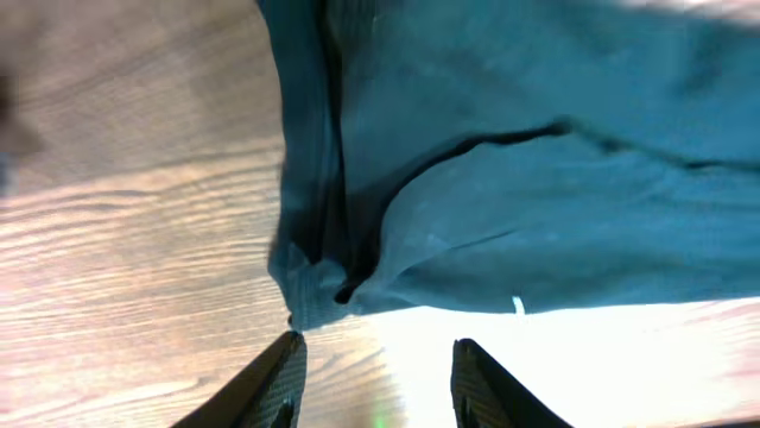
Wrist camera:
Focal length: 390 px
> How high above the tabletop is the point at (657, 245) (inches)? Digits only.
0.0
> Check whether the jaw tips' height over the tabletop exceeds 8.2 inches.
No
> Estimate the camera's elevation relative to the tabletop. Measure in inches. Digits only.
6.4
